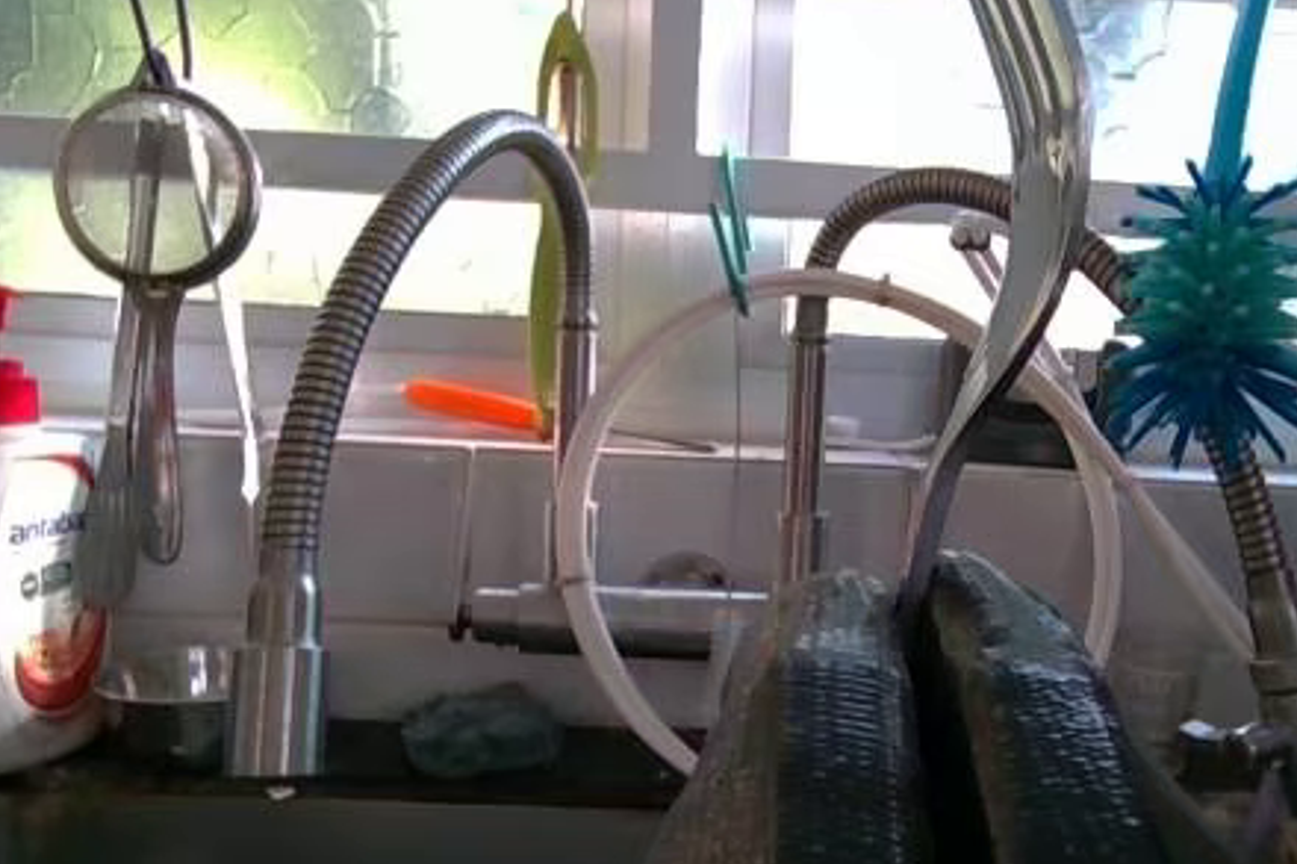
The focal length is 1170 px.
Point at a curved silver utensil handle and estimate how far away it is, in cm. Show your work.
Pixel: (157, 414)
Endpoints: (157, 290), (157, 561)
Apparent size = 561 − 290 = 271 px
Actual size ≈ 11.6 cm
Distance from the camera = focal length × actual size ÷ apparent size = 1170 × 11.6 ÷ 271 = 50.1 cm
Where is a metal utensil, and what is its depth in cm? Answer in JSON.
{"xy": [175, 246], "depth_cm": 48.6}
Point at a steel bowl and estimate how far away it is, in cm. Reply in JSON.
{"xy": [163, 694], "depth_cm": 49.1}
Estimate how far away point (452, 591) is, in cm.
51.6
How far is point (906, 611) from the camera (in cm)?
9.1
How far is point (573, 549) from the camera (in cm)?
46.8
